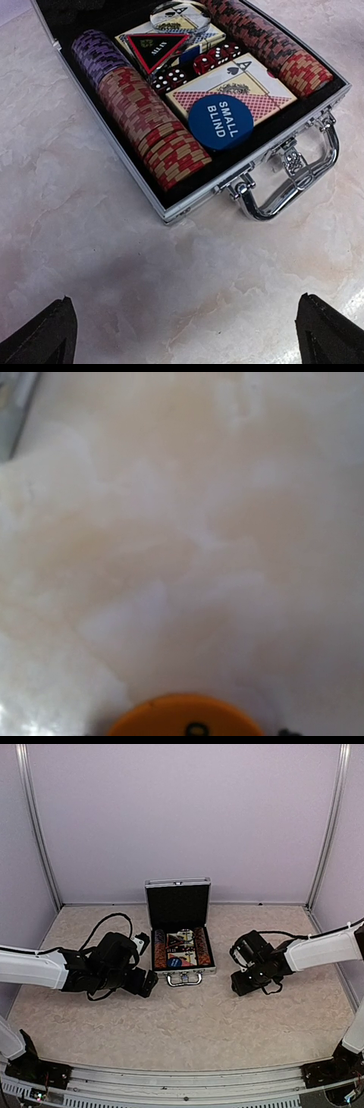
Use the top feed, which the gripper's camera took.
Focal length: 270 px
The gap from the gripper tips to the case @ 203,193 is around 3.5 inches.
